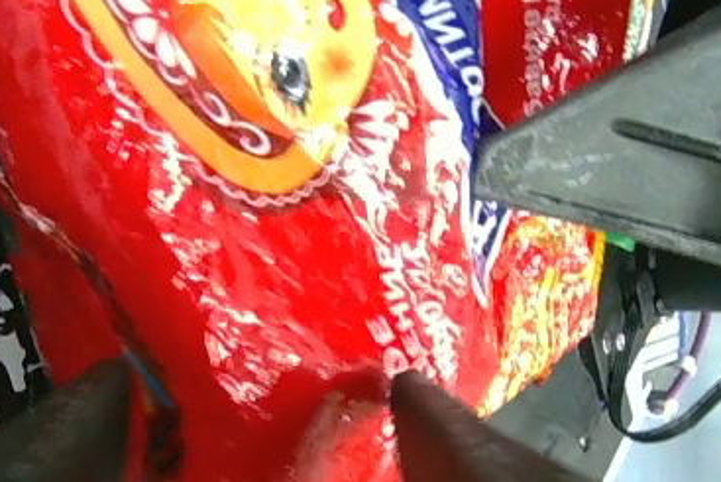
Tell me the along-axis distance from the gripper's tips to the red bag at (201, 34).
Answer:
about 33 millimetres
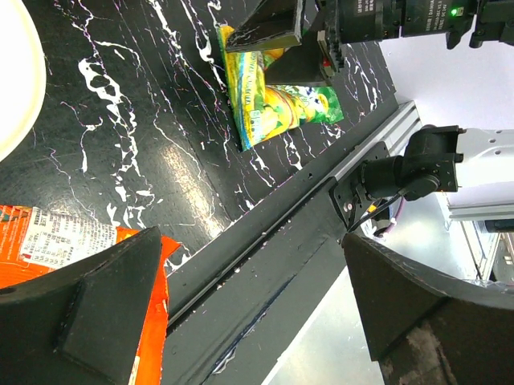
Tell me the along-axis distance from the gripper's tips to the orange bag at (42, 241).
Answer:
about 25 millimetres
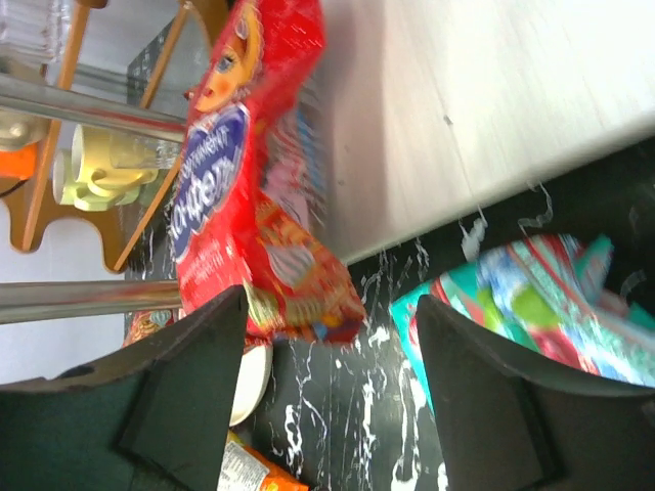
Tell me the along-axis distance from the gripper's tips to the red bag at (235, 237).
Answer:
about 24 millimetres
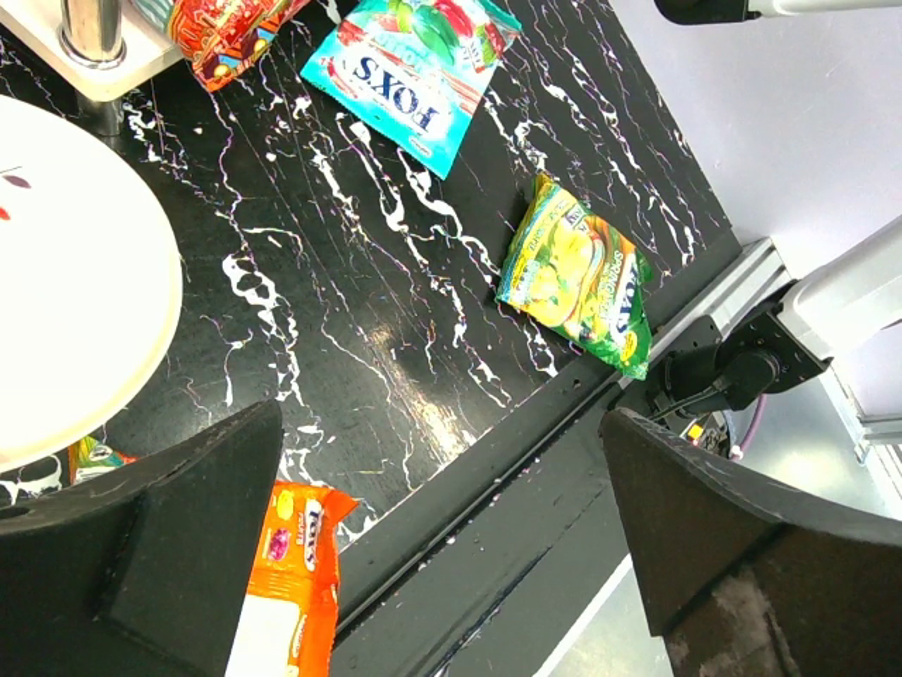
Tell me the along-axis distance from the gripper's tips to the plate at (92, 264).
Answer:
about 153 millimetres
